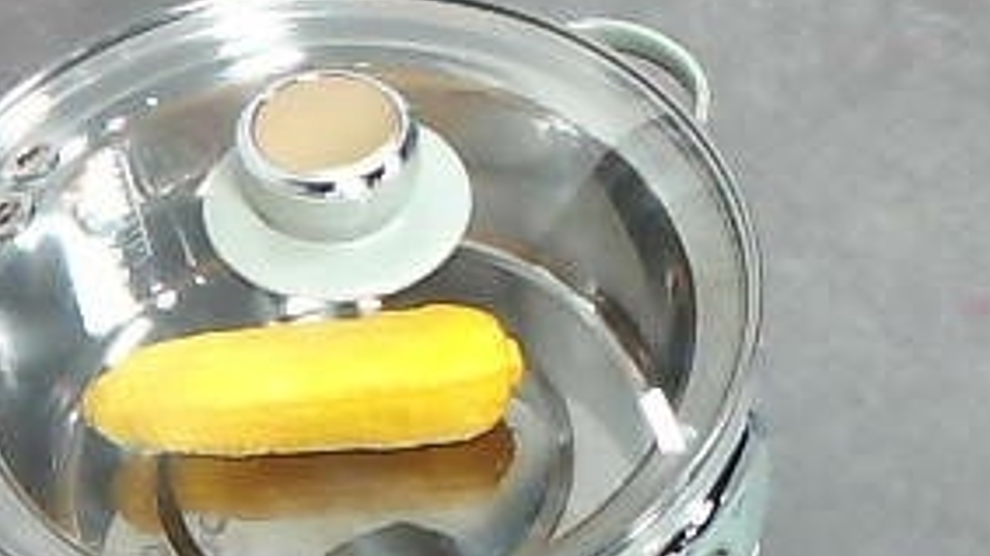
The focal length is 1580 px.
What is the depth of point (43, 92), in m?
0.479
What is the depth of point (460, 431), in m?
0.499
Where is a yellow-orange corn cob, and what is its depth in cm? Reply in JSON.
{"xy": [306, 382], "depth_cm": 47.8}
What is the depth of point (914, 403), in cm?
60.9
